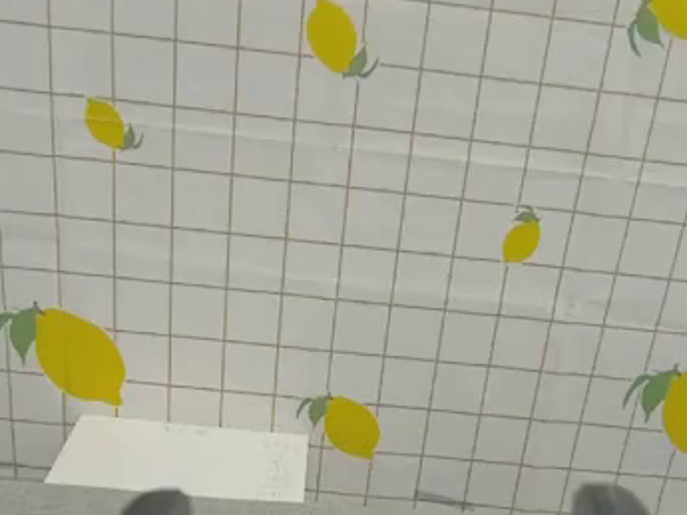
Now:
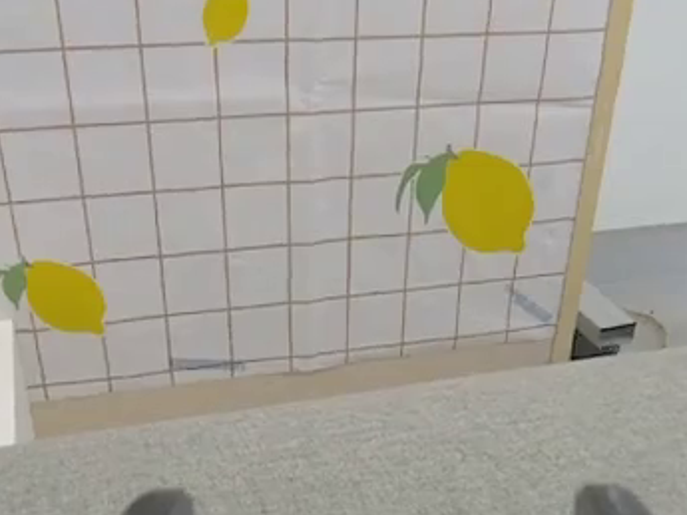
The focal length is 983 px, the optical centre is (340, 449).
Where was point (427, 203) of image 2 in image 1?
[649, 407]
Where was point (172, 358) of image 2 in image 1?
[418, 490]
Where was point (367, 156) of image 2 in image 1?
[607, 362]
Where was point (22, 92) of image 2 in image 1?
[361, 275]
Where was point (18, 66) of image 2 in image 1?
[363, 257]
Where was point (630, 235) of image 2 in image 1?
out of view
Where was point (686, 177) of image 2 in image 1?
out of view
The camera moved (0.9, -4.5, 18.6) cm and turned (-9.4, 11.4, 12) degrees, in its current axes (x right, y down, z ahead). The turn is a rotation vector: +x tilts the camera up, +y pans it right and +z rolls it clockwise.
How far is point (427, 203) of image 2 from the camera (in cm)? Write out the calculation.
In image 1: (649, 407)
Lens distortion: small
With the camera's turn undone = (649, 407) rotated by (9.4, -11.4, -12) degrees = (418, 206)
Disparity in x = 418 − 427 = -9 px, too small to triangulate
Depth by eye ≈ 77.9 cm
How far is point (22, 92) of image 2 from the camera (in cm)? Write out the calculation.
In image 1: (361, 275)
Lens distortion: small
With the camera's turn undone = (361, 275) rotated by (9.4, -11.4, -12) degrees = (104, 118)
Disparity in x = 104 − 22 = 82 px
Pixels from centre = 104 − 340 = -236 px
Depth = (focal length × move right − pixels from centre × move ahead) / disparity = (983 × 0.9 − (-236) × 18.6) / 82 = (884.7 − (-4389.6)) / 82 = 5274.3 / 82 = 64.3 cm
